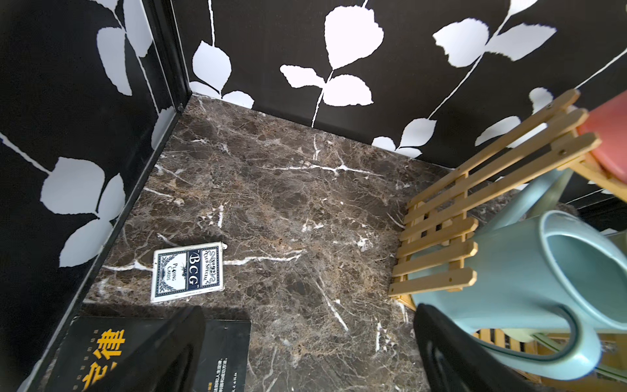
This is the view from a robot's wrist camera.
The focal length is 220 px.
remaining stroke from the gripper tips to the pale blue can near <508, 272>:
4.8 inches
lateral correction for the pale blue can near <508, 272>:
Right
